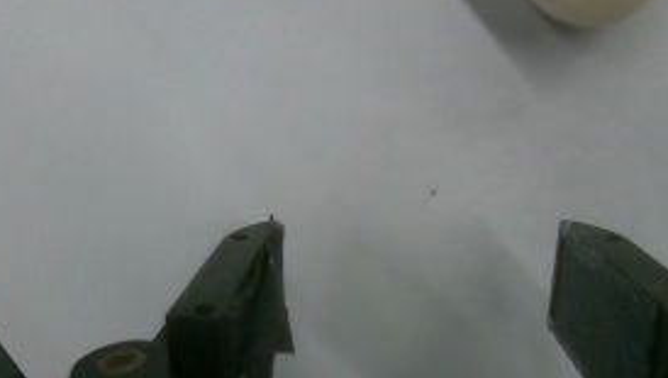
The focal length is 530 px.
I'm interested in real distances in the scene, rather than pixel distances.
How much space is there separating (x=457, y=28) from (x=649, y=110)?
0.054 m

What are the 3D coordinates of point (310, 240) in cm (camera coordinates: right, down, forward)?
(-0.5, 1.3, 13.1)

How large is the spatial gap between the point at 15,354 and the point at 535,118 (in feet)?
0.458

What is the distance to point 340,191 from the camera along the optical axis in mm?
132

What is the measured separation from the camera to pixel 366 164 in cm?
13.2

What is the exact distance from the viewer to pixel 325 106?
13.2 centimetres

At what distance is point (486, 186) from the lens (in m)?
0.132

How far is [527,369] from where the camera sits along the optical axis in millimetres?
129

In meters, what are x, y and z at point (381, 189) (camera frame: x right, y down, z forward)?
(0.012, 0.000, 0.132)

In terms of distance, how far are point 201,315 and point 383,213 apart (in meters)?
0.070

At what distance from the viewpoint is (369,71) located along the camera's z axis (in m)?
0.134

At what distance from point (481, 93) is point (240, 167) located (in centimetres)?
6.3

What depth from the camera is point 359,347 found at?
0.426 ft

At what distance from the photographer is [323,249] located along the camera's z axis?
131 millimetres

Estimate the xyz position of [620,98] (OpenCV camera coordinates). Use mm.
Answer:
(74, -23, 132)

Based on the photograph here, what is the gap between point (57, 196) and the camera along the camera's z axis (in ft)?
0.434

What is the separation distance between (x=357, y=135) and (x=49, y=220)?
0.077m

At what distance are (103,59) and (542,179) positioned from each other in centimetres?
11.3
